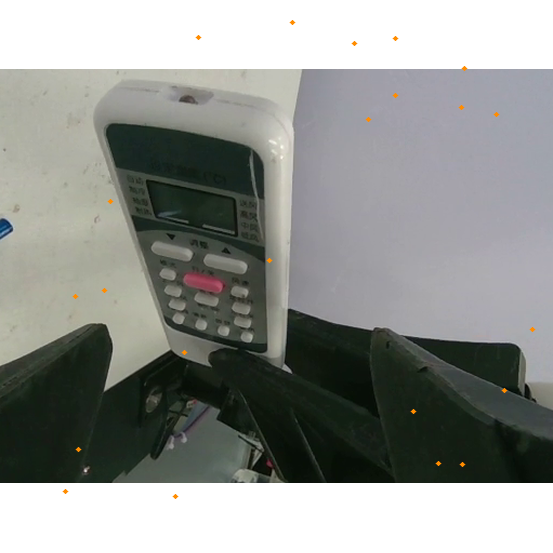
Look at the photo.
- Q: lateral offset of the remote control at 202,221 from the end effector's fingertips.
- left by 0.011 m
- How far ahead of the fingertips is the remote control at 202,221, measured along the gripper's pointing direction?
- 0.020 m
